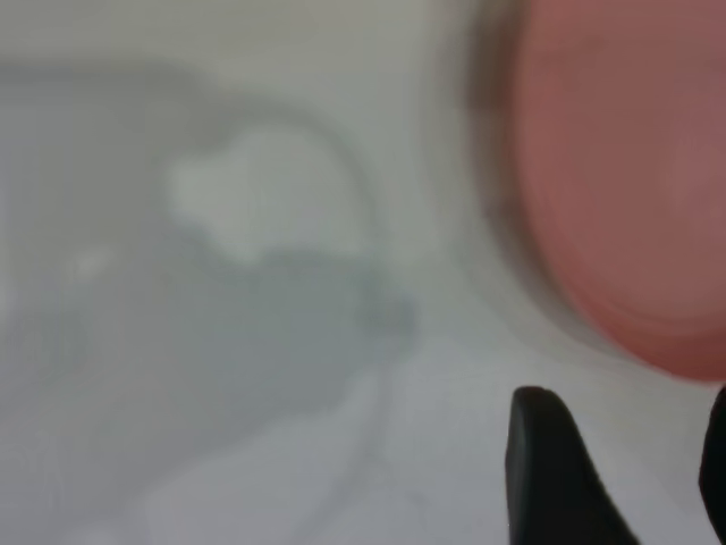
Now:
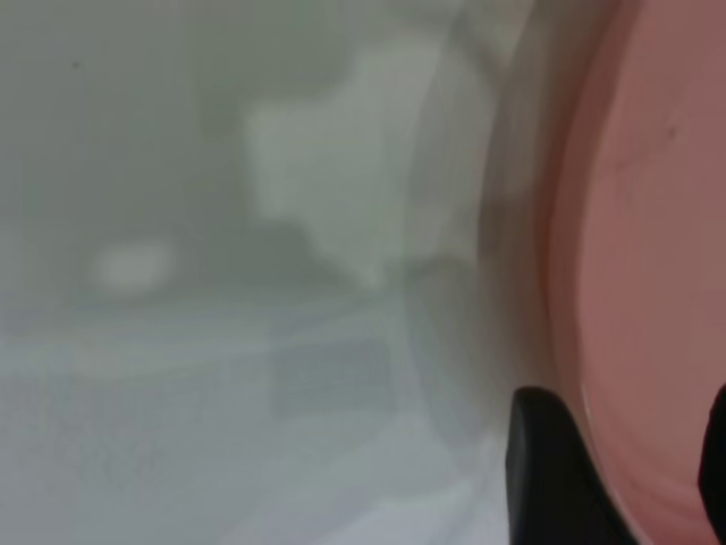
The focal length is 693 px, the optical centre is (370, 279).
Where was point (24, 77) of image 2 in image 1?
out of view
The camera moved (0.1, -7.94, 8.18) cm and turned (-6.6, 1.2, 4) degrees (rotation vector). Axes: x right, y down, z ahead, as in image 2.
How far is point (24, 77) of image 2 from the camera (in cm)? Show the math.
In image 1: out of view, so can't triangulate
Estimated depth ≈ 11.8 cm
